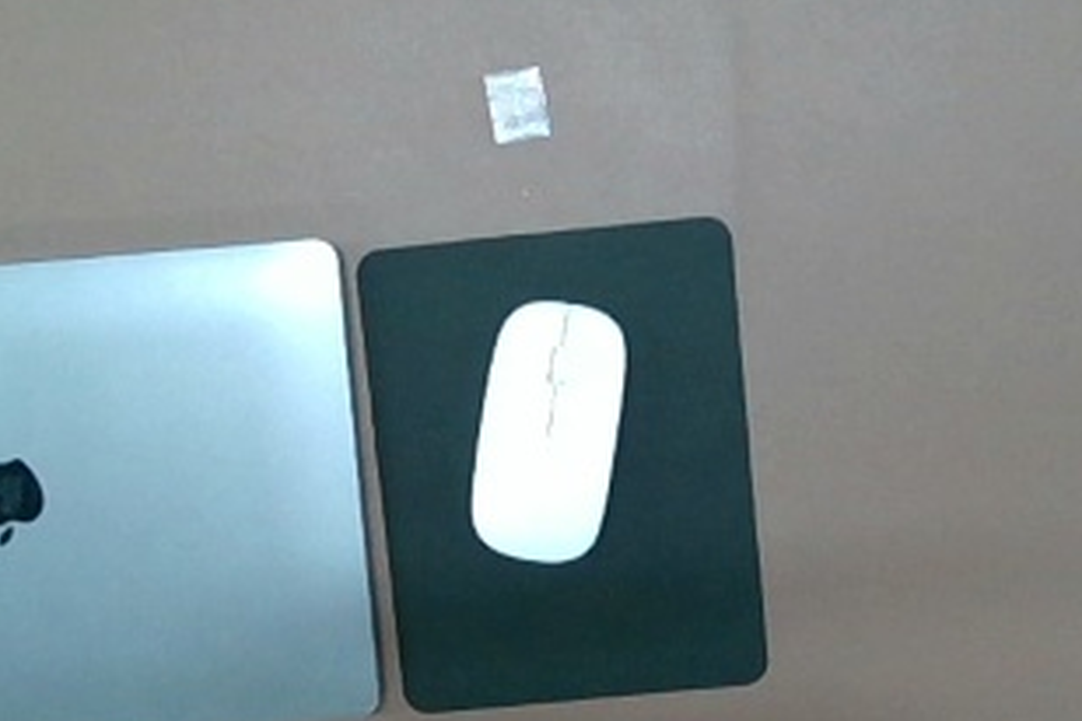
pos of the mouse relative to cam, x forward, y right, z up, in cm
(58.7, -0.4, -0.8)
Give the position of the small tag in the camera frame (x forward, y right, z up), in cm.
(57.7, -1.7, 13.4)
